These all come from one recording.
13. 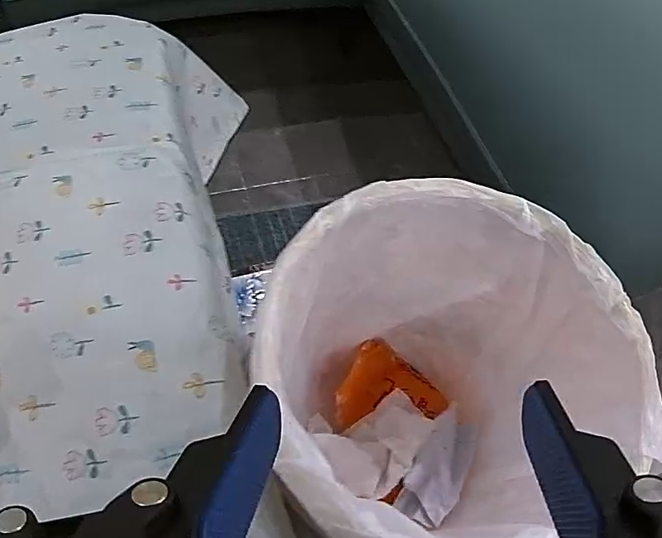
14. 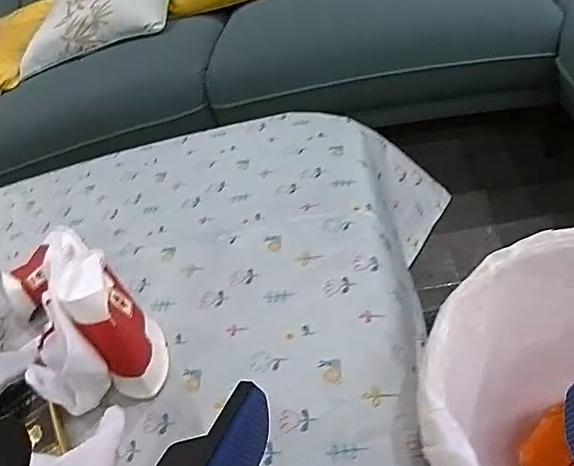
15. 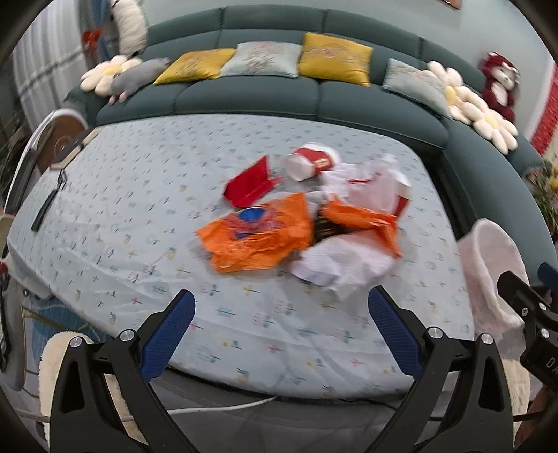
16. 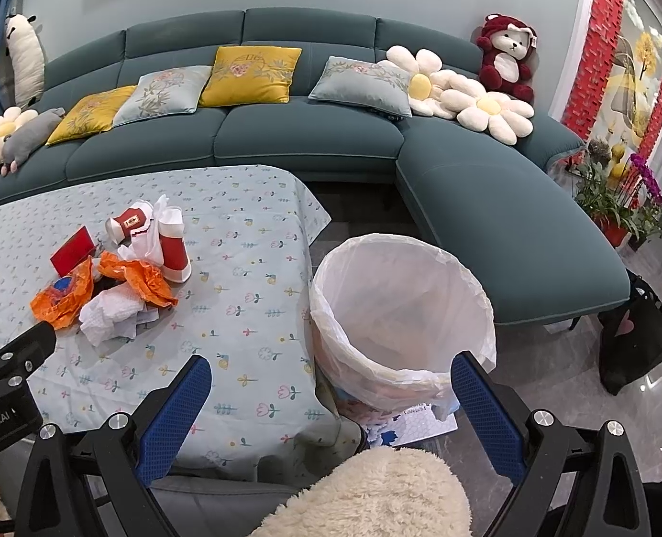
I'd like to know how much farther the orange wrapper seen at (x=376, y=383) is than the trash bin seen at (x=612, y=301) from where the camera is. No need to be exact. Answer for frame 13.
By about 0.16 metres.

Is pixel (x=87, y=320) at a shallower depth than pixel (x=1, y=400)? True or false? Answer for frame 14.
true

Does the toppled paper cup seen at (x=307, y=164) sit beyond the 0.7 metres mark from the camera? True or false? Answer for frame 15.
false

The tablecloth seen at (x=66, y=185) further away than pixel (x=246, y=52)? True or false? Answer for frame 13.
false

